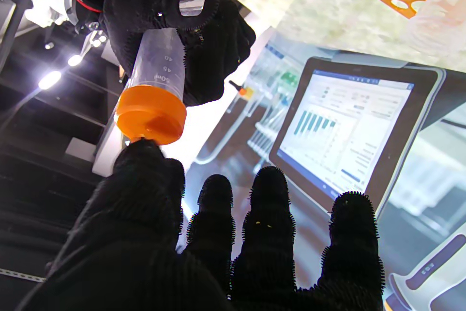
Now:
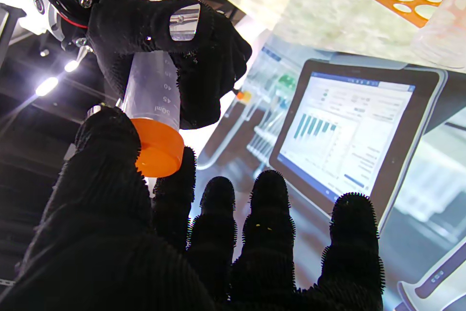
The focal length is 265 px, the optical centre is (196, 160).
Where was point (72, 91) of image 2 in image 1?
[75, 85]
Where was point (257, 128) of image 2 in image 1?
[258, 124]
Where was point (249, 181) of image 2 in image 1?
[249, 176]
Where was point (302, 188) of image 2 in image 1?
[300, 182]
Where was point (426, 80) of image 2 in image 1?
[424, 79]
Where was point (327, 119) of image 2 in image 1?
[327, 116]
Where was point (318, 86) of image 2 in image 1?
[319, 84]
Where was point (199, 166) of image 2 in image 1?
[200, 161]
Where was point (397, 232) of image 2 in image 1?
[390, 225]
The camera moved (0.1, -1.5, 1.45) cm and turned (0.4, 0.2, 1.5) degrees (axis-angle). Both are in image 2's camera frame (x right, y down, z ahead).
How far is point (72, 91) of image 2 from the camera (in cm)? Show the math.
Same point in image 1: (75, 85)
Lens distortion: small
Corrected for the turn = (75, 85) rotated by (-0.4, -0.2, -1.5) degrees = (72, 90)
Shift in y = 90 - 91 = -1 px, too small to triangulate
Estimated depth ≈ 433.0 cm
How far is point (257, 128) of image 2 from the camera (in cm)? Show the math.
Same point in image 1: (258, 124)
Lens distortion: small
Corrected for the turn = (258, 124) rotated by (-0.4, -0.2, -1.5) degrees = (256, 124)
Shift in y = 124 - 128 = -4 px, too small to triangulate
Estimated depth ≈ 91.1 cm
